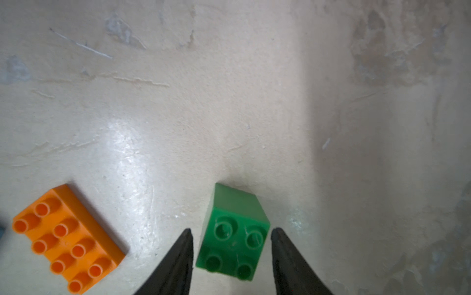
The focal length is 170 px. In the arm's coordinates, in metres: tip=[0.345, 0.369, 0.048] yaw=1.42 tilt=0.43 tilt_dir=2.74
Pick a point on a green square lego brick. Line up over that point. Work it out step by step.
Green square lego brick: pixel (238, 228)
Going straight down, the gripper lands at: (233, 240)
Error right in the image: about 0.001 m
Error up in the image: about 0.012 m
Image right, in the arm's axes = (cos(yaw), sin(yaw)) = (cos(1.42), sin(1.42)) = (0.150, 0.989)
Image up, in the arm's axes = (-sin(yaw), cos(yaw)) = (-0.989, 0.150)
Move = error right * image right + error up * image up = 0.001 * (0.150, 0.989) + 0.012 * (-0.989, 0.150) = (-0.012, 0.003) m
Target = tip + move = (0.345, 0.369) + (-0.012, 0.003) = (0.333, 0.372) m
Length of the move = sqrt((-0.012)^2 + 0.003^2) = 0.012 m
Lined up already (within 0.02 m)? 0.012 < 0.02, so yes
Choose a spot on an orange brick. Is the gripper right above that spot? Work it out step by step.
Orange brick: pixel (66, 235)
Going straight down, the gripper lands at: (233, 240)
Error right in the image: about -0.103 m
Error up in the image: about -0.002 m
Image right, in the arm's axes = (cos(yaw), sin(yaw)) = (cos(1.42), sin(1.42)) = (0.150, 0.989)
Image up, in the arm's axes = (-sin(yaw), cos(yaw)) = (-0.989, 0.150)
Move = error right * image right + error up * image up = -0.103 * (0.150, 0.989) + (-0.002) * (-0.989, 0.150) = (-0.013, -0.102) m
Target = tip + move = (0.345, 0.369) + (-0.013, -0.102) = (0.332, 0.267) m
Length of the move = sqrt((-0.013)^2 + (-0.102)^2) = 0.103 m
Lined up (within 0.02 m)? 0.103 >= 0.02, so no
